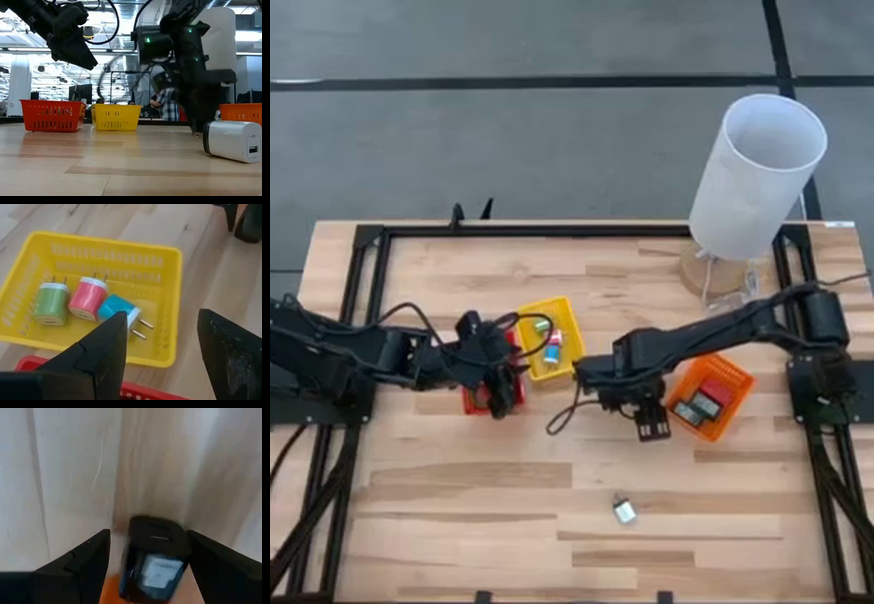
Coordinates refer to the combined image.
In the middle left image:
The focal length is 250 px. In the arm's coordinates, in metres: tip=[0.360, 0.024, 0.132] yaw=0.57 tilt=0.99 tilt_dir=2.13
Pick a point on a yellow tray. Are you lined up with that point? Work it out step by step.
Yellow tray: at (143, 282)
Going straight down, the gripper lands at: (152, 392)
Error right in the image: about -0.007 m
Error up in the image: about 0.111 m
Image right, in the arm's axes = (cos(yaw), sin(yaw)) = (cos(0.57), sin(0.57)) = (0.842, 0.540)
Image up, in the arm's axes = (-sin(yaw), cos(yaw)) = (-0.540, 0.842)
Move = error right * image right + error up * image up = -0.007 * (0.842, 0.540) + 0.111 * (-0.540, 0.842) = (-0.066, 0.090) m
Target = tip + move = (0.360, 0.024) + (-0.066, 0.090) = (0.294, 0.114) m
Distance to move = sqrt((-0.066)^2 + 0.090^2) = 0.112 m
Lined up (within 0.02 m)? 0.112 >= 0.02, so no
